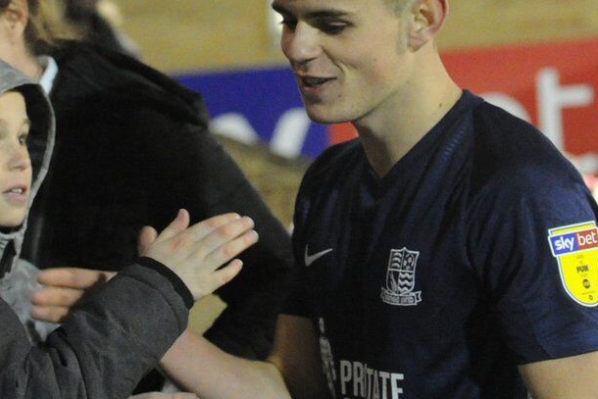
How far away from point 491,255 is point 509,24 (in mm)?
17033

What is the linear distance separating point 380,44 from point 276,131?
1473 cm

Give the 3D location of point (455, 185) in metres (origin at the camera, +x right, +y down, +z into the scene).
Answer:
(0.28, -0.02, 2.70)

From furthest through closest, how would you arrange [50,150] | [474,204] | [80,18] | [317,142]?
[317,142] → [80,18] → [50,150] → [474,204]

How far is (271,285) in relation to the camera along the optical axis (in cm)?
358

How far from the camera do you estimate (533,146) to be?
2644 mm

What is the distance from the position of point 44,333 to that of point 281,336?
487 millimetres

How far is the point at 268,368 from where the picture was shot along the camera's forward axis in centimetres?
305

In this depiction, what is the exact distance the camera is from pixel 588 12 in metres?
19.1

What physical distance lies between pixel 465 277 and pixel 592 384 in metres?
0.29

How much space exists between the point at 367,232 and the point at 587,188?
1.43 ft

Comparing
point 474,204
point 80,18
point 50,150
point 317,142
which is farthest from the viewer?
point 317,142

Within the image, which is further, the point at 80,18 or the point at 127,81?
the point at 80,18

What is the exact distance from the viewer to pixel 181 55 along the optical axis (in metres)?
20.0

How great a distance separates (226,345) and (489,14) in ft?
53.5

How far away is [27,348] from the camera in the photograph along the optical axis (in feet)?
7.75

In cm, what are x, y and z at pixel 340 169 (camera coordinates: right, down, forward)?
(8, -6, 305)

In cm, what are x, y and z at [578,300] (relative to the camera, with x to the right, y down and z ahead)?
(47, 17, 253)

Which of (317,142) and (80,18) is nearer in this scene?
(80,18)

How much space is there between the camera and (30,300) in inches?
118

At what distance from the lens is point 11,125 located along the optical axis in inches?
119

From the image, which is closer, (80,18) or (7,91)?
(7,91)

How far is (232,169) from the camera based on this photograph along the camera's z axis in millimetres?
3609
